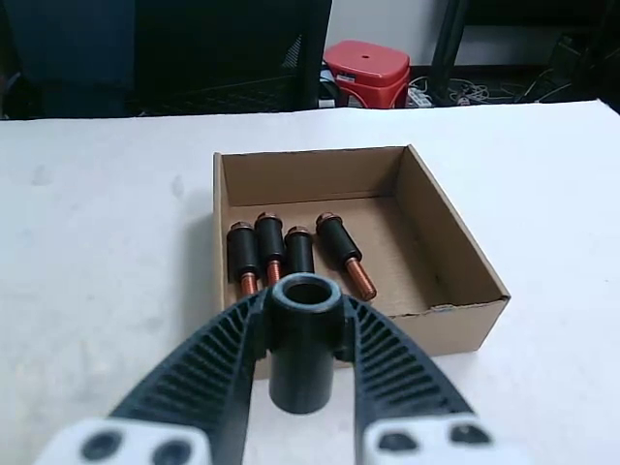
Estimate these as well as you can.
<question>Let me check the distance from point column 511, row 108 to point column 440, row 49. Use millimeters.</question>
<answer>1754 mm</answer>
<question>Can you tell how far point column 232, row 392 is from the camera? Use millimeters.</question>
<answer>91 mm</answer>
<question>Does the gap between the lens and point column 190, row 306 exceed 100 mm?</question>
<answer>yep</answer>
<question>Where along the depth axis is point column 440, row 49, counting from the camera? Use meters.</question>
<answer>2.063 m</answer>
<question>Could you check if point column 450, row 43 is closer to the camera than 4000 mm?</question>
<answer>yep</answer>
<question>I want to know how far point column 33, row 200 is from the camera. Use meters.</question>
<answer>0.338 m</answer>
